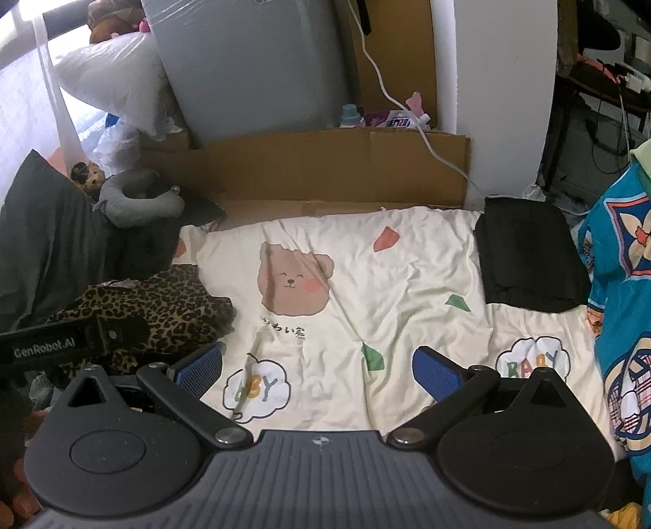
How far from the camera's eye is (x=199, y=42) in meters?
0.560

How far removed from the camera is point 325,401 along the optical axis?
490 mm

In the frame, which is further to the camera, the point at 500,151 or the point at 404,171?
the point at 404,171

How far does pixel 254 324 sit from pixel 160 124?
653 mm

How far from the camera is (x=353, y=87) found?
0.790m

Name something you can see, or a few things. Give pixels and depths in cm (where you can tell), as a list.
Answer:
- blue patterned fabric (619,285)
- black folded garment (529,256): 53.8 cm
- leopard-print garment (151,313): 55.0 cm
- grey cabinet (252,69): 61.8 cm
- grey neck pillow (138,195)

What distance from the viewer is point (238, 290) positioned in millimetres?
675

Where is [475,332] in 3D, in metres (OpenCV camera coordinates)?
(0.280, 0.102, 0.501)

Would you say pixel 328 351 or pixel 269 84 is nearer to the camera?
pixel 328 351

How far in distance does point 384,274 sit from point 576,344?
444mm

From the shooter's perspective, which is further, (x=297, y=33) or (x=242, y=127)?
(x=242, y=127)

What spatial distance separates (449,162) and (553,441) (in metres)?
0.691

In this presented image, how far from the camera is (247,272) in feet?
2.301

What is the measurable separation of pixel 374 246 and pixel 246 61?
570mm

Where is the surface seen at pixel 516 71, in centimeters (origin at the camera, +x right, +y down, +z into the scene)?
(39.0, -41.4, 40.9)

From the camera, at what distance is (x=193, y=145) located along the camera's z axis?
82.1 cm

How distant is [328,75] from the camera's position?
0.654m

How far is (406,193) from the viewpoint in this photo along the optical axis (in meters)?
0.742
